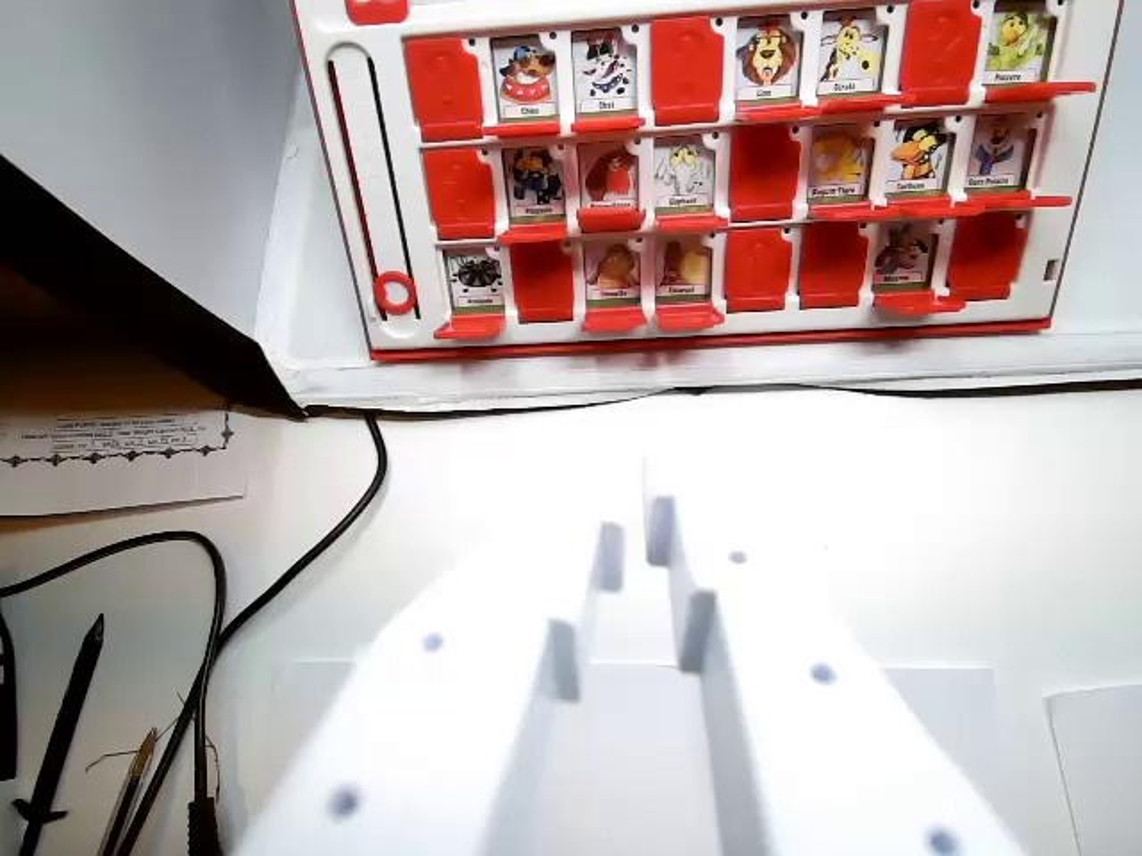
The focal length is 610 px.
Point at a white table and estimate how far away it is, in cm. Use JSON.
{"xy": [928, 500], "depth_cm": 27.8}
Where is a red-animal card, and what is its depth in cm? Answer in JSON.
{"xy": [609, 182], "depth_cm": 26.9}
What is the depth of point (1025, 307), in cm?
27.8
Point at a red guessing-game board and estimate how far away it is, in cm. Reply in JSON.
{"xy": [716, 330], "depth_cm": 28.7}
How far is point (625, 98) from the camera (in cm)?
25.4
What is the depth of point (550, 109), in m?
0.258
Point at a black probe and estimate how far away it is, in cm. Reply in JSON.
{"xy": [61, 733], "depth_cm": 26.6}
